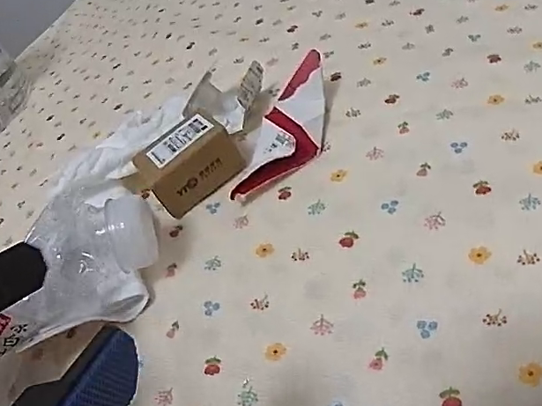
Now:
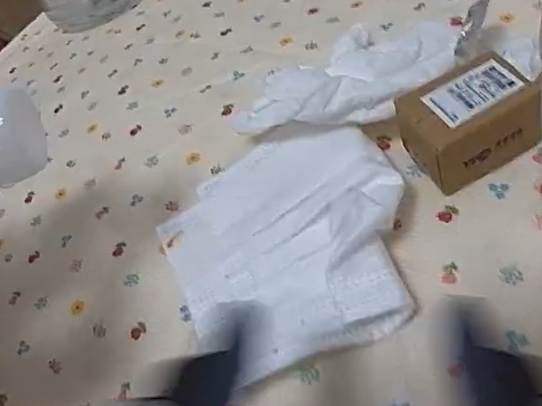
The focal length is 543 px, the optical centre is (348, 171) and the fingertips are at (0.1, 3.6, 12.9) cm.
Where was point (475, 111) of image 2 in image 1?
[176, 153]
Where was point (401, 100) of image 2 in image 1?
[136, 157]
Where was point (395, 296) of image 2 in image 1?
[133, 289]
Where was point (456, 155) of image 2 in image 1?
[169, 187]
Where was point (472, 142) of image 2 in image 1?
[179, 175]
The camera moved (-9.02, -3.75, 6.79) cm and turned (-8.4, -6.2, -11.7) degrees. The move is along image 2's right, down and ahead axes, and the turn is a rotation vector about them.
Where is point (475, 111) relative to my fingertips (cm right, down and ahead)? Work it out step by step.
Match in image 1: (176, 153)
Lens distortion: small
With the camera's turn undone = (176, 153) rotated by (8.4, 6.2, 11.7) degrees = (251, 46)
Disparity in x = 251 - 475 = -224 px
Pixels from centre = 251 - 348 = -97 px
Depth = (focal length * move right - pixels from centre * move ahead) / disparity = (543 * (-9.02) - (-97) * 6.79) / (-224) = (-4897.86 - (-658.63)) / (-224) = -4239.23 / (-224) = 18.9 cm
Right of the camera = (x - centre x) * depth / focal length = (475 - 348) * 18.9 / 543 = 4.4 cm
Down from the camera = (y - centre y) * depth / focal length = (111 - 171) * 18.9 / 543 = -2.1 cm
From the fingertips = (right, down, depth) - fingertips = (4.4, -2.1, 18.9) - (0.1, 3.6, 12.9) = (4.3, -5.7, 6.0) cm
Would closing now pinch that exact spot? no
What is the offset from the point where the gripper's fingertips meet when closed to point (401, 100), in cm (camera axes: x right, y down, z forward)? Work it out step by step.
Match in image 1: (136, 157)
Lens distortion: too large to triangulate
Depth by eye: about 19.3 cm
Right of the camera = (x - centre x) * depth / focal length = (401 - 348) * 19.3 / 543 = 1.9 cm
Down from the camera = (y - centre y) * depth / focal length = (100 - 171) * 19.3 / 543 = -2.5 cm
From the fingertips = (right, down, depth) - fingertips = (1.9, -2.5, 19.3) - (0.1, 3.6, 12.9) = (1.8, -6.1, 6.4) cm
Would closing now pinch that exact spot? no
